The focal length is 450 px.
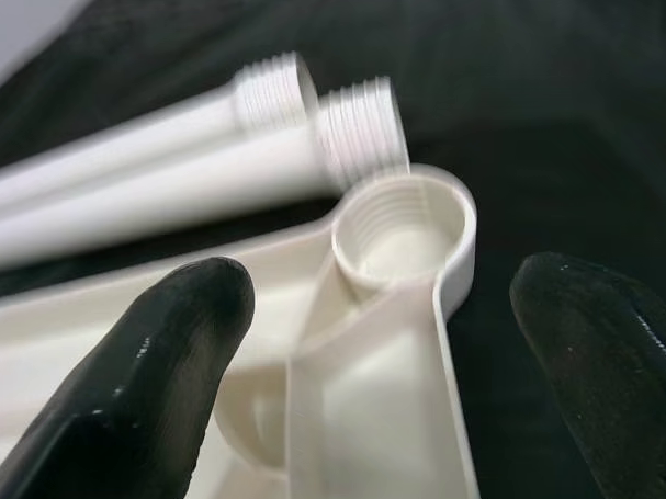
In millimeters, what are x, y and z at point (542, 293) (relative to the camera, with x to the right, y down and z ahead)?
(42, 9, 87)

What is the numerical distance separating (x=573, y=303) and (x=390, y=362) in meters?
0.095

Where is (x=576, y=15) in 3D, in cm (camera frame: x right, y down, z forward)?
(16.0, -15.4, 28.4)

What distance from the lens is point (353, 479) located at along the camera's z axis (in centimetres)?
14.5

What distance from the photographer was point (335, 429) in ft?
0.514

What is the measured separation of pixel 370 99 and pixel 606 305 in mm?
160

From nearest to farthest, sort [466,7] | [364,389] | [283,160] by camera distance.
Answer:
1. [364,389]
2. [283,160]
3. [466,7]

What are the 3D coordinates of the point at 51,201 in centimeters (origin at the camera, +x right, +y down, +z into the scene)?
(-16.7, -2.9, 26.5)

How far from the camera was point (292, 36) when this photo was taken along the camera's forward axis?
1.215 feet

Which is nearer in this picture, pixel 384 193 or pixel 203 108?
pixel 384 193

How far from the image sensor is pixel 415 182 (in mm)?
188

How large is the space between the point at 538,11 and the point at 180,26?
0.329 meters

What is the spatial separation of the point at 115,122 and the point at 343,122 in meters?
0.224

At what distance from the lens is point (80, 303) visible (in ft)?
0.718

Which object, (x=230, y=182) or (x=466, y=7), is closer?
(x=230, y=182)

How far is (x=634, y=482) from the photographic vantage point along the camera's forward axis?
64 millimetres

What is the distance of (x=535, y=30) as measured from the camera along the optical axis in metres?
0.286

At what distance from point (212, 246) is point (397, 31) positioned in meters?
0.218

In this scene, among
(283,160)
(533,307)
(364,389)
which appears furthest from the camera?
(283,160)

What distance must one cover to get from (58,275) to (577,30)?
356mm

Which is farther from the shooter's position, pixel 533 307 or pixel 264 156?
pixel 264 156

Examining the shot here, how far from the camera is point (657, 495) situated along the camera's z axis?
2.35 inches

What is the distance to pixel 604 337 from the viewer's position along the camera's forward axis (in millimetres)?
68
